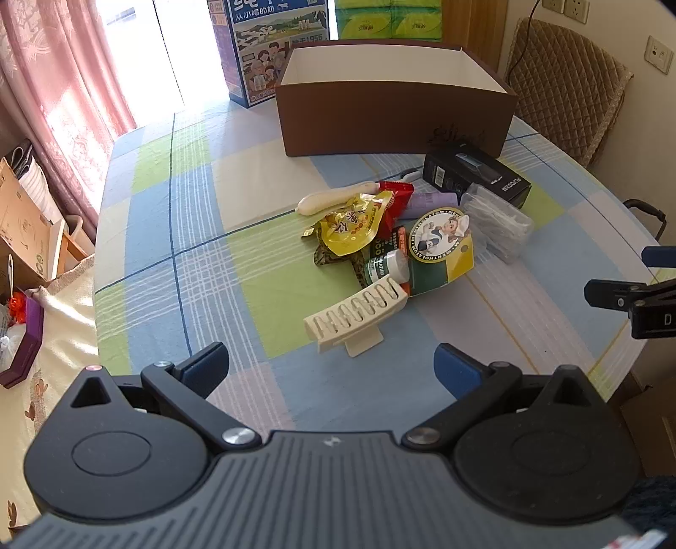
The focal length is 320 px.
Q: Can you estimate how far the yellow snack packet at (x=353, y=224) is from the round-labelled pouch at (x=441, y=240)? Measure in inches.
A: Roughly 3.5 inches
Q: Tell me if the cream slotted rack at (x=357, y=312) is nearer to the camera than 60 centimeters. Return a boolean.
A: True
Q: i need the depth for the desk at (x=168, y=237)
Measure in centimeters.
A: Roughly 37.6 centimeters
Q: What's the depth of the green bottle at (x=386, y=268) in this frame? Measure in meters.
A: Roughly 0.279 meters
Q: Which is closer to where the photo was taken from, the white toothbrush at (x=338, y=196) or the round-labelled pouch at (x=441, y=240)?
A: The round-labelled pouch
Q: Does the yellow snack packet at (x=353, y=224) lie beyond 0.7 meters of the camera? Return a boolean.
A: False
